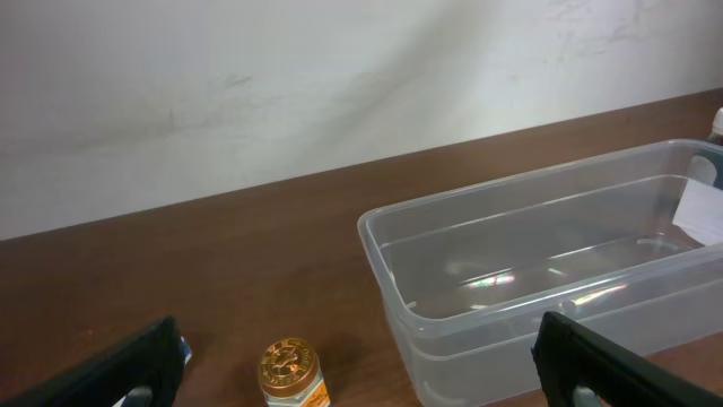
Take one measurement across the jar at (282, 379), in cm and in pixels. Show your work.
Physical size: about 4.0 cm
Edges: (259, 386), (320, 368)
Size in the image = sqrt((320 - 259)^2 + (386 - 368)^2) = 64 px
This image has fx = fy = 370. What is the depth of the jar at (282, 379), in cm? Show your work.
Distance = focal length * physical size / size in the image = 370 * 4.0 / 64 = 23.1 cm
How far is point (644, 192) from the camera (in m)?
0.346
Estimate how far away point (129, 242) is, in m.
0.510
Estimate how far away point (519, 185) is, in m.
0.314
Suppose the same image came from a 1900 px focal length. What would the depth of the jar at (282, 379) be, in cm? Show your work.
Distance = focal length * physical size / size in the image = 1900 * 4.0 / 64 = 118.8 cm
